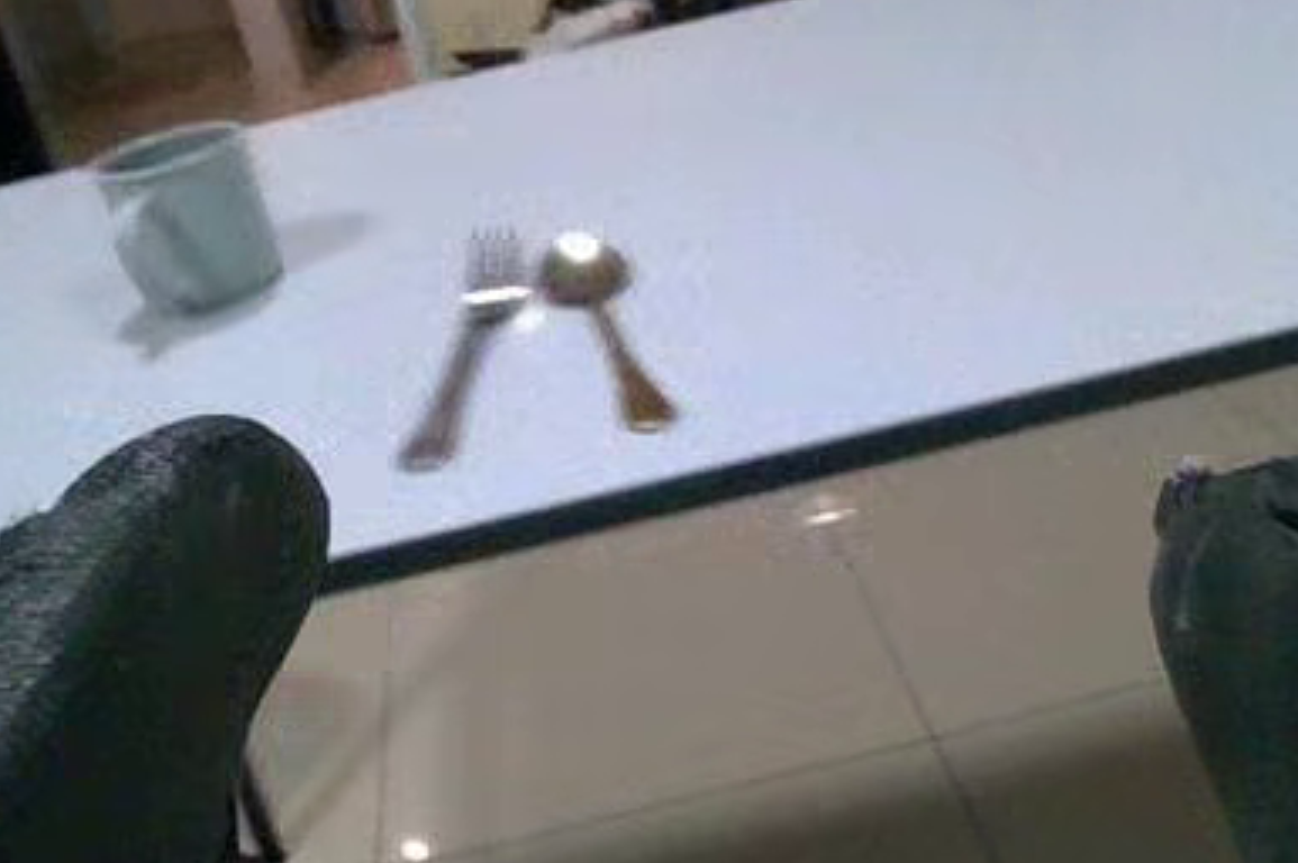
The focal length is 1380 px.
Does the mug measure less than 9 cm from side to side?
Answer:
yes
